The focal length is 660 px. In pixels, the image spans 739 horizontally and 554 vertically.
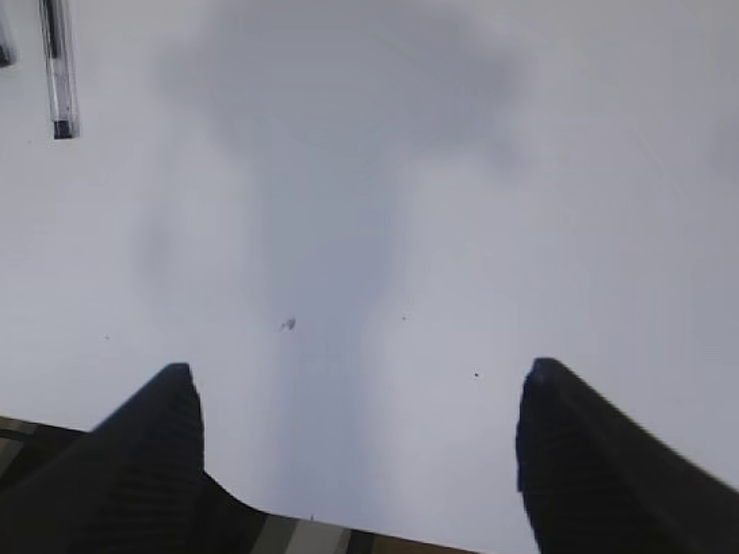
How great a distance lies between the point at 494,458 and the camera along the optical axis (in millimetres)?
330

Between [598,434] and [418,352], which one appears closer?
[598,434]

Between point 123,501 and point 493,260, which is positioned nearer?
point 123,501

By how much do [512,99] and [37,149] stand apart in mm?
234

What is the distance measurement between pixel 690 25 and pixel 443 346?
185 millimetres

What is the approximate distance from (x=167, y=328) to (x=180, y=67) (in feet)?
0.424

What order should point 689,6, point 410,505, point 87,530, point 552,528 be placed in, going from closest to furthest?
point 87,530 → point 552,528 → point 689,6 → point 410,505

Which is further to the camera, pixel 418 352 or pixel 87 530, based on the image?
pixel 418 352

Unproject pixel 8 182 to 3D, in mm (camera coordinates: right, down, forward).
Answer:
(-181, -48, 332)

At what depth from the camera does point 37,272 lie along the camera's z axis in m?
0.336

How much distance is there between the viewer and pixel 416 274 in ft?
1.055

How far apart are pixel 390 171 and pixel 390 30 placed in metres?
0.066

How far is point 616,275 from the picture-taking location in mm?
315

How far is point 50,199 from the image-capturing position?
33.1 centimetres

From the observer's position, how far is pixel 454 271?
0.320 meters

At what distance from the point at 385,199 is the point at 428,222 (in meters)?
0.024

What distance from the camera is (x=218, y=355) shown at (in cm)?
33.5

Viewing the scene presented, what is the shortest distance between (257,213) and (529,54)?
0.149 metres

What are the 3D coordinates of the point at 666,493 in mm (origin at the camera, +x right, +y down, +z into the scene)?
(34, 24, 78)

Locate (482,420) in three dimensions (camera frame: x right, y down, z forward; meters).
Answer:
(0.055, 0.069, 0.328)

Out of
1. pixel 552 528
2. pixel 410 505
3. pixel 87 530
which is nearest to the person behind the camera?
pixel 87 530

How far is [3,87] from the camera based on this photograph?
0.326 m

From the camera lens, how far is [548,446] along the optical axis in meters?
0.104
